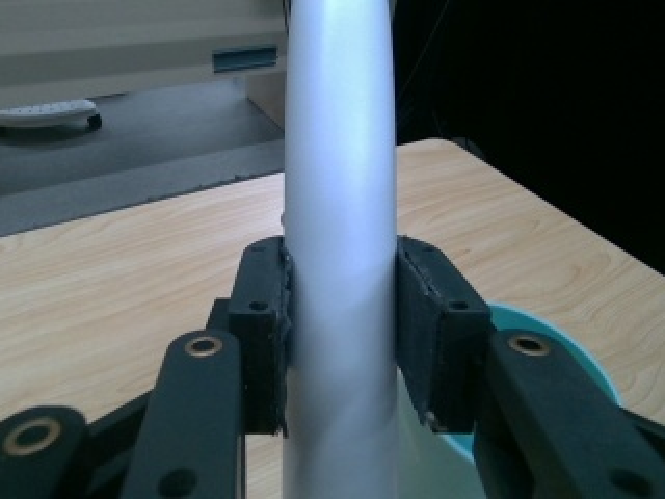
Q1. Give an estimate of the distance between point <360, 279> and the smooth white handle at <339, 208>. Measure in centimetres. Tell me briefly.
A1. The distance from point <360, 279> to the smooth white handle at <339, 208> is 1.5 cm.

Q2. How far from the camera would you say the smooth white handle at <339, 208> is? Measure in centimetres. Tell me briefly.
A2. The distance from the camera to the smooth white handle at <339, 208> is 9.0 cm.

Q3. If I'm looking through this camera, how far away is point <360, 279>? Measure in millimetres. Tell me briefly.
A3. In camera coordinates, point <360, 279> has a depth of 91 mm.

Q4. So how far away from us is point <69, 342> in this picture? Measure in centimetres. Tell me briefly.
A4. Point <69, 342> appears at a camera distance of 29.1 cm.

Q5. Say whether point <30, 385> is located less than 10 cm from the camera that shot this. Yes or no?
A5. No.

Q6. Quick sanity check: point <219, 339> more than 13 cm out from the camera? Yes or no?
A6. No.

